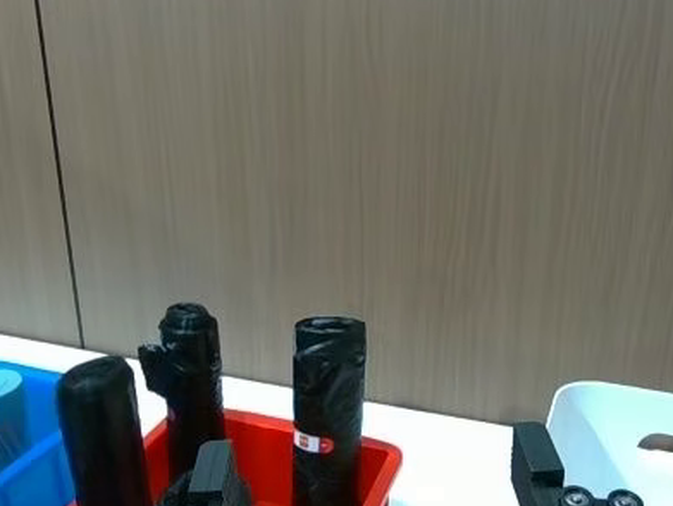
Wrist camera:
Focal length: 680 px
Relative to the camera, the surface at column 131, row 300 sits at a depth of 721 millimetres.
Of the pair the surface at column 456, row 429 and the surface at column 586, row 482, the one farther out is the surface at column 456, row 429.
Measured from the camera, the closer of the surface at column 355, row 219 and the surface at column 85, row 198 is the surface at column 355, row 219.
